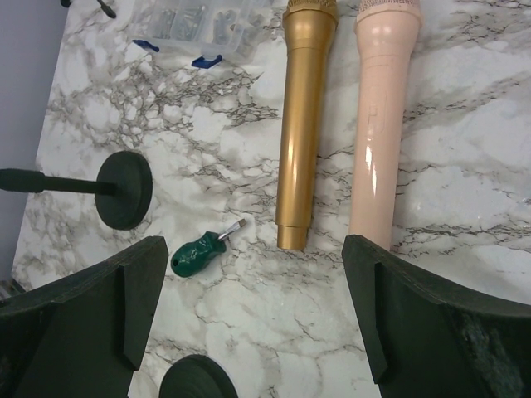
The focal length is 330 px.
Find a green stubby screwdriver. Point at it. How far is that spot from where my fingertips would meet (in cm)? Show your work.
Where the fingertips would meet: at (254, 243), depth ≈ 14.9 cm
Green stubby screwdriver: at (194, 256), depth ≈ 33.4 cm
Ahead = object depth - fingertip depth = 33.4 - 14.9 = 18.5 cm
Right of the fingertips ≈ -6.9 cm
Down from the fingertips ≈ 3.8 cm
Straight-line distance = √(ahead² + right² + down²) = √(18.5² + (-6.9)² + 3.8²) = 20.1 cm
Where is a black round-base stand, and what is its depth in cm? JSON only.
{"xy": [194, 376], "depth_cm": 33.5}
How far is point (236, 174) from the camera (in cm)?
34.9
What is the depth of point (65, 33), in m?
0.620
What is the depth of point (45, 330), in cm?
6.9
